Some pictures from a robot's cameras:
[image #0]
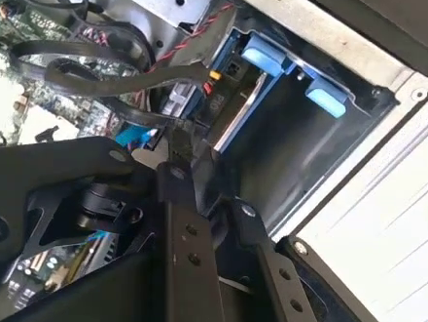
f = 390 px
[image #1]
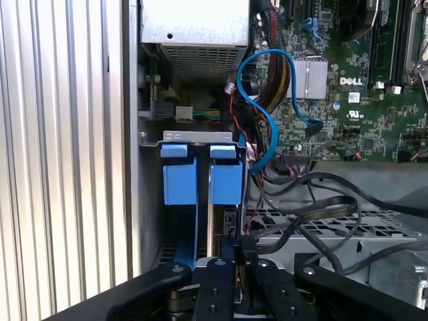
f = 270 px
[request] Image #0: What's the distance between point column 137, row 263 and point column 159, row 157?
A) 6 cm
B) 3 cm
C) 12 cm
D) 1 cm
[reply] A)
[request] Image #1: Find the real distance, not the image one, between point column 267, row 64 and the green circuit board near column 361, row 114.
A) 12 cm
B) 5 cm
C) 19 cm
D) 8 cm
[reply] A)
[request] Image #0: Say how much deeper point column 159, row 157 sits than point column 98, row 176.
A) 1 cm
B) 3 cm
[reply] B)
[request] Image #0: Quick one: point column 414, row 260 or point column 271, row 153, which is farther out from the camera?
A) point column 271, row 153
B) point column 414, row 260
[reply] B)
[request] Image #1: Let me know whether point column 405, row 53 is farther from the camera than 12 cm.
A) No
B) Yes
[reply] B)
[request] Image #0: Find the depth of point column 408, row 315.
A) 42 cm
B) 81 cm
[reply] A)
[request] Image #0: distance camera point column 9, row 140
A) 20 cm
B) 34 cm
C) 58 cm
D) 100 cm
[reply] B)
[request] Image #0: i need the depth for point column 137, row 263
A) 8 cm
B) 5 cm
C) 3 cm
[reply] A)
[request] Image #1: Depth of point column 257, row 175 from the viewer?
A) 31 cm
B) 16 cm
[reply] A)
